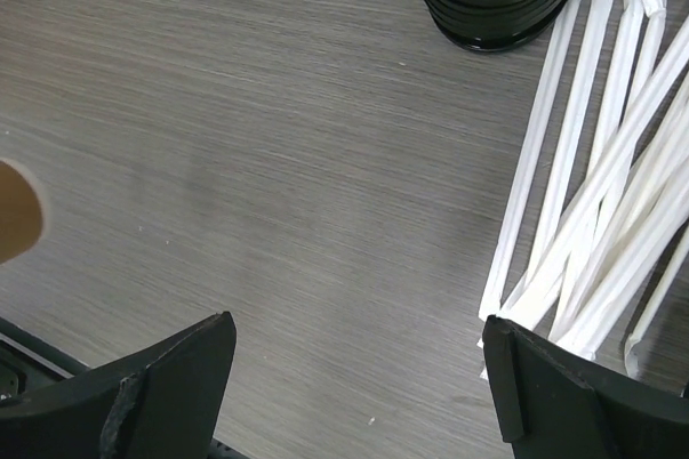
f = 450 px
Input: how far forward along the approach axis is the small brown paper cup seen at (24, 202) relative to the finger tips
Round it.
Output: 0.12 m.
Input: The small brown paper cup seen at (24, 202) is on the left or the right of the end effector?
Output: That's left.
